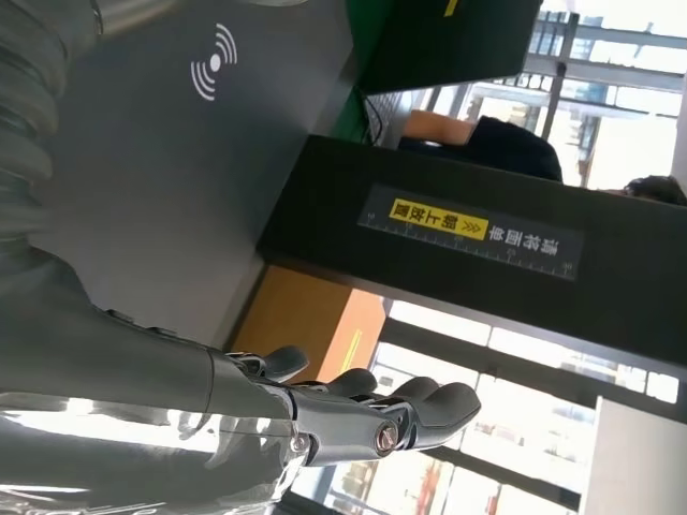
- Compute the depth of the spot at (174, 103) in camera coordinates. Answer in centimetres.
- approximately 30.2 cm
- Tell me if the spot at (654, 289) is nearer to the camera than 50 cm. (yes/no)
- yes
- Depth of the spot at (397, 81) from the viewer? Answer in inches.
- approximately 23.4 in
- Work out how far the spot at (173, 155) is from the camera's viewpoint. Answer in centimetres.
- approximately 31.6 cm
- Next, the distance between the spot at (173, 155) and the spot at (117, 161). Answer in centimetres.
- approximately 4.7 cm
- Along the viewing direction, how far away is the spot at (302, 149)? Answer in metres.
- approximately 0.481 m
